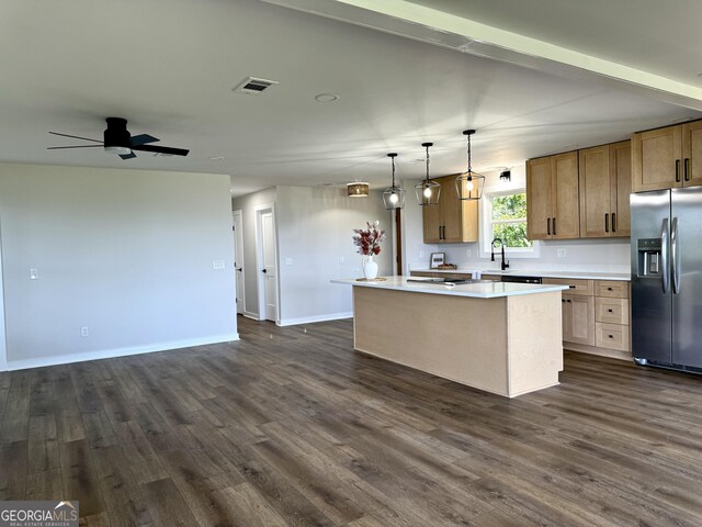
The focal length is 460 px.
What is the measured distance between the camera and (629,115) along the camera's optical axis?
163 inches

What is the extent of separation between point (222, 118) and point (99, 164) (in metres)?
2.69

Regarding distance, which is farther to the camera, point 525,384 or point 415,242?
point 415,242

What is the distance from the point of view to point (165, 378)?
16.3 ft

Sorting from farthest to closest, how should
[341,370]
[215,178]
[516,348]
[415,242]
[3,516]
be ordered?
1. [415,242]
2. [215,178]
3. [341,370]
4. [516,348]
5. [3,516]

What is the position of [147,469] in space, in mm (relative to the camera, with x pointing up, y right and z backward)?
(-1272, -1259, -2877)

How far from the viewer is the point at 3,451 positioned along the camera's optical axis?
10.5 feet

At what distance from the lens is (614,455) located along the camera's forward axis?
2.85m

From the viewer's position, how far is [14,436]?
3479mm

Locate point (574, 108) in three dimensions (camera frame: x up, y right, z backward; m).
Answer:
(1.28, 1.84, -3.83)

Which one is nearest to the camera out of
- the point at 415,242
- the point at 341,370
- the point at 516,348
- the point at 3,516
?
the point at 3,516

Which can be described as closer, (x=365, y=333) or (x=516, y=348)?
(x=516, y=348)

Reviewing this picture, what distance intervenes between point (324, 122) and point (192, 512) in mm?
3123

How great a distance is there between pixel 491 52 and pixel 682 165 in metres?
3.11

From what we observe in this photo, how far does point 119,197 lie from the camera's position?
6.14 m

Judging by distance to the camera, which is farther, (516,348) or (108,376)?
(108,376)

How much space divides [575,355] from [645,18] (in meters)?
3.97

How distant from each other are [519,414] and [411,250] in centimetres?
474

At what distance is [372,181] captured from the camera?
7.96 meters

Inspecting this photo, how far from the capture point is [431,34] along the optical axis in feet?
7.36

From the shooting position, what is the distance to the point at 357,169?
666cm

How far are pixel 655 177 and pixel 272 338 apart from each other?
5.23 metres

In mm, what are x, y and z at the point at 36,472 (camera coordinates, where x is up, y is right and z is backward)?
(-1287, -1935, -2863)
